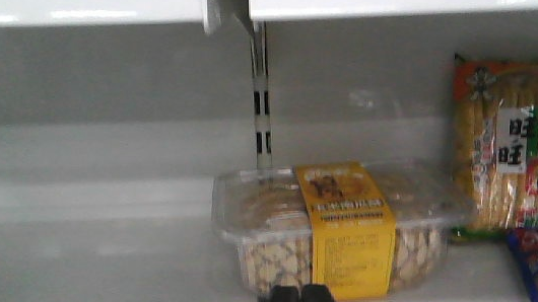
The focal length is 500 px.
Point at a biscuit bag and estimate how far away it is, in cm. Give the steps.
Pixel: (507, 157)
Edges: (511, 227), (513, 61)
Size in the image = √((513 - 511)² + (227 - 61)²) = 166 px
Real size ≈ 18.4 cm
Distance from the camera = focal length · real size / size in the image = 500 · 18.4 / 166 = 55.4 cm
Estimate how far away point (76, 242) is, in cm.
60.5
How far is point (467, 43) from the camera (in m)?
0.577
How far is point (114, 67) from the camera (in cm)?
58.4
